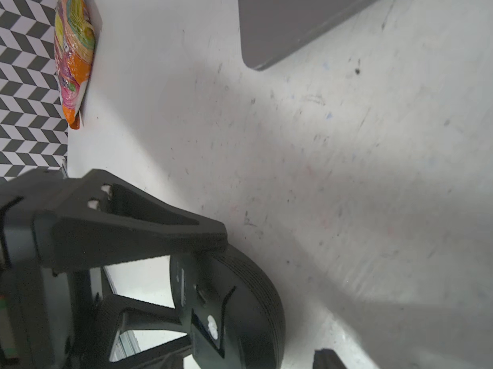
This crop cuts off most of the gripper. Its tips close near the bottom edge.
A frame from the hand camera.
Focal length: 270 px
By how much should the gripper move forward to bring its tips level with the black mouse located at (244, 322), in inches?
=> About 0.7 inches, forward only.
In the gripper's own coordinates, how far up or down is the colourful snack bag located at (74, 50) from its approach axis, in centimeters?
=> It's 9.9 centimeters up in the gripper's frame.
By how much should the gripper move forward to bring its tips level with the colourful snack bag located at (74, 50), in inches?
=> About 11.6 inches, forward only.
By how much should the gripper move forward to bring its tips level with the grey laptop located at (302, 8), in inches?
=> About 2.4 inches, forward only.
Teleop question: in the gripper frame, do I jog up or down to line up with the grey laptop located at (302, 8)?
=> Move up.
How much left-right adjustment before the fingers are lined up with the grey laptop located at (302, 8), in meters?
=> Approximately 0.027 meters to the right.
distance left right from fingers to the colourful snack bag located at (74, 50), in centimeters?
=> From here, 17.6 centimeters to the left.
